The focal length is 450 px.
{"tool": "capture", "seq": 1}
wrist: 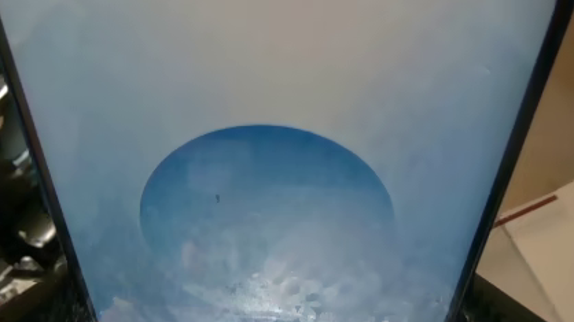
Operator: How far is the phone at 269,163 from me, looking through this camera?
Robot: about 7.3cm
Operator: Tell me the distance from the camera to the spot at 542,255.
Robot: about 219.4cm
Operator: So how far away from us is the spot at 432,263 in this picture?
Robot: about 8.4cm
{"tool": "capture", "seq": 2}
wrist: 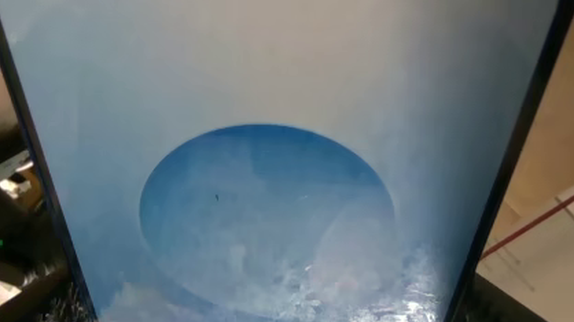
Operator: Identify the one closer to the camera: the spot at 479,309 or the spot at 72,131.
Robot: the spot at 72,131
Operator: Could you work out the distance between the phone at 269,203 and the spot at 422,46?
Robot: about 3.6cm
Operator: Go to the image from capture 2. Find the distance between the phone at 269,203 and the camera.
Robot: about 7.9cm
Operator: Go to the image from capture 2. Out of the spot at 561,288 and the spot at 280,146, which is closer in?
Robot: the spot at 280,146
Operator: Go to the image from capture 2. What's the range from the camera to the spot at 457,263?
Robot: about 8.6cm
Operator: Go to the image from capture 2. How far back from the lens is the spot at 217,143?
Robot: about 7.2cm
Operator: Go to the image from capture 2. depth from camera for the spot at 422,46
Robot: about 6.3cm
